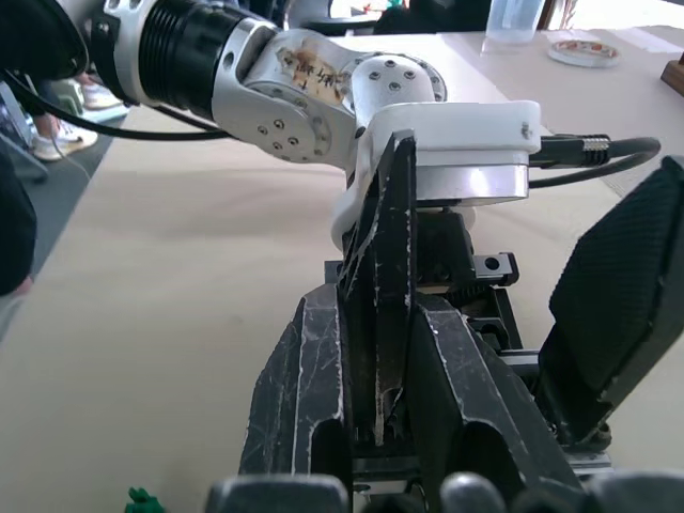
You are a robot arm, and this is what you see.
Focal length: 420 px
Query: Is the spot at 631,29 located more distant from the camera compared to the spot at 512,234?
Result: yes
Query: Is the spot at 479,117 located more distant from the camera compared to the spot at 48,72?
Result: no
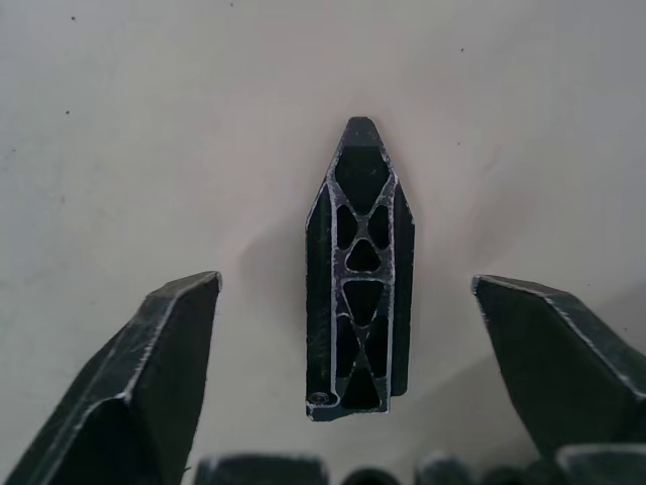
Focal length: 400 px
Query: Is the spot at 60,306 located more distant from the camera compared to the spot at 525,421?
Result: yes
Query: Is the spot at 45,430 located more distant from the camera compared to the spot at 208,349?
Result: no
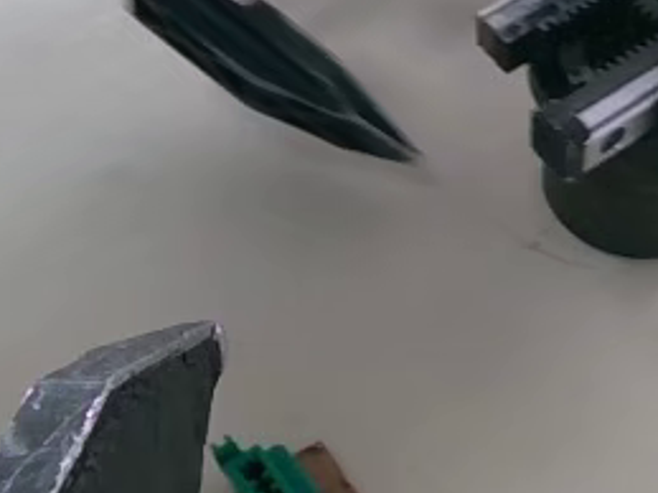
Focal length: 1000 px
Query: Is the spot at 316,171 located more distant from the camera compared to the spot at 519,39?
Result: yes
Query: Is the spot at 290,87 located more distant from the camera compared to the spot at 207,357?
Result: yes
